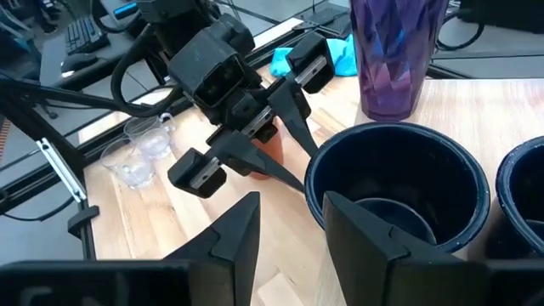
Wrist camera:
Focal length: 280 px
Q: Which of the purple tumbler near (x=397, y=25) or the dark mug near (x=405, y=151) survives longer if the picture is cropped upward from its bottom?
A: the purple tumbler
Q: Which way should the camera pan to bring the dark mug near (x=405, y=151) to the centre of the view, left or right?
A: right
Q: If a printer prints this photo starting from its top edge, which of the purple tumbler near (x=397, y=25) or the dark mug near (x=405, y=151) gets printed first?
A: the purple tumbler
